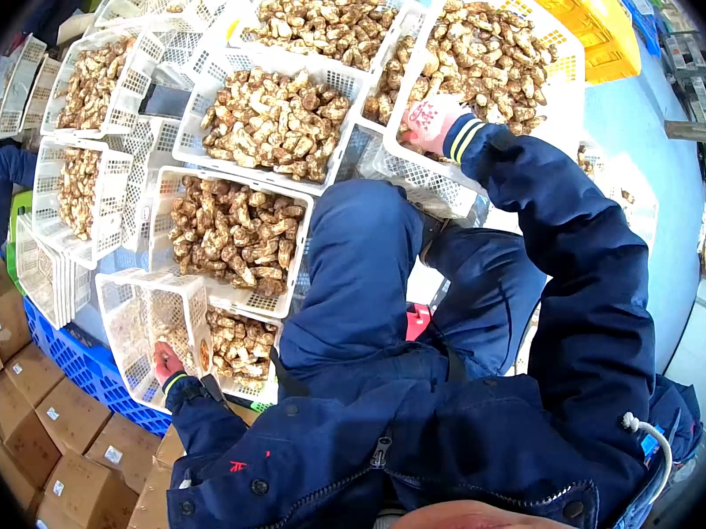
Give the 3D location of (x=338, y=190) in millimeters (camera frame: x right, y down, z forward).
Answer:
(-21, -105, 375)

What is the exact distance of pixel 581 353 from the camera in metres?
0.16

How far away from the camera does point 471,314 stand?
17.34 inches

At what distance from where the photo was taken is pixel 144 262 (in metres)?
0.80

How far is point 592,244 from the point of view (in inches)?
7.07

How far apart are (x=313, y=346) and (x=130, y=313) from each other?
2.203 feet

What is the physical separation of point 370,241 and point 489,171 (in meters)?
0.17

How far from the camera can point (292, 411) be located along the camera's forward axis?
0.23 meters

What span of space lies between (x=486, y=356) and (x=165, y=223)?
0.88 m

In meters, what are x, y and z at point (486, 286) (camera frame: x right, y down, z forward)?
(0.232, 0.038, 0.433)

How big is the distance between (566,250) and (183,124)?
0.85 meters

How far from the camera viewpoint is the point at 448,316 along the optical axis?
1.584 ft

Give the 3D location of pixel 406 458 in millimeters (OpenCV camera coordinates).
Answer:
(39, 143, 159)

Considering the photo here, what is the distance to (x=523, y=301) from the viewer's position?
0.39 m

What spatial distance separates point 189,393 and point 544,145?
2.208ft

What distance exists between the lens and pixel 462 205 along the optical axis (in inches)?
27.12

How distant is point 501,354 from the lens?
41.8cm
